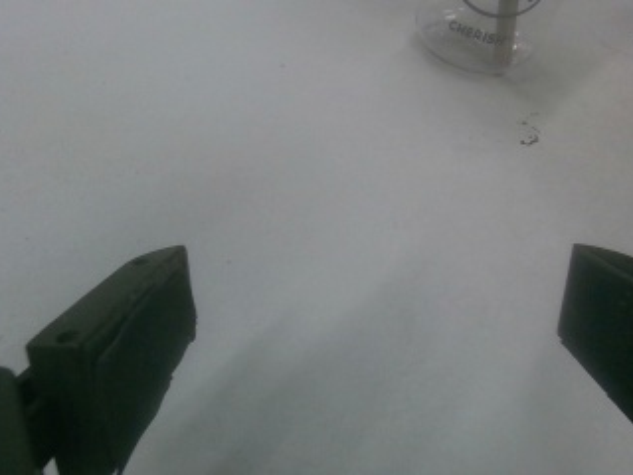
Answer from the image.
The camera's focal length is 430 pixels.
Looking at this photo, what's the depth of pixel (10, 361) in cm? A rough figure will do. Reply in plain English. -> From where the picture was taken, pixel (10, 361) is about 12cm away.
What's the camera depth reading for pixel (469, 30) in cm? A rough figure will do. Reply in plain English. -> The distance from the camera to pixel (469, 30) is 27cm.
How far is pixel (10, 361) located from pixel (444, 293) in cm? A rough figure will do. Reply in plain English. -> The direct distance between pixel (10, 361) and pixel (444, 293) works out to 14cm.
